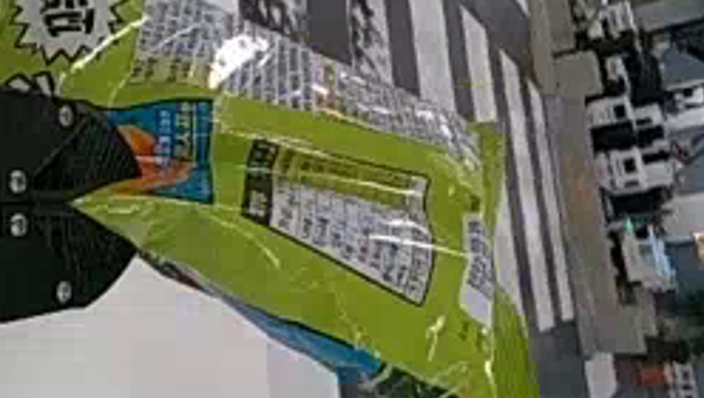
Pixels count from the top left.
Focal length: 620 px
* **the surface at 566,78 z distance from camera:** 635.9 cm
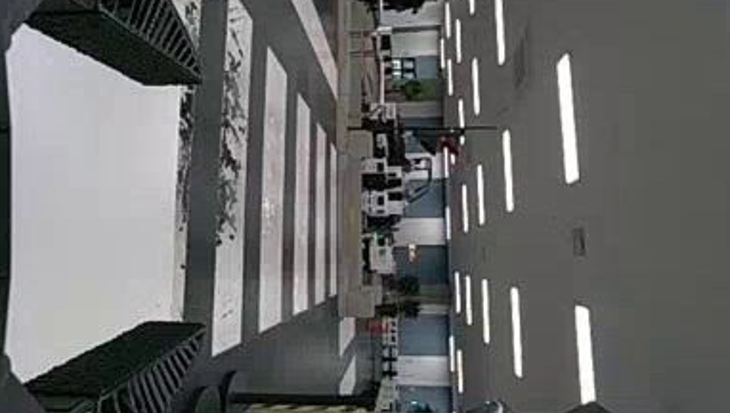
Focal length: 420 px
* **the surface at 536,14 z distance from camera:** 502.3 cm
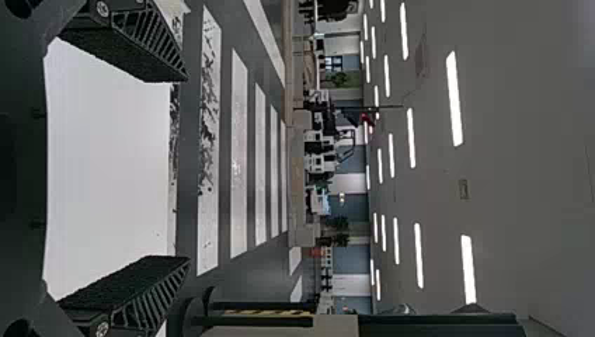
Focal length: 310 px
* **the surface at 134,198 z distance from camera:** 51.3 cm
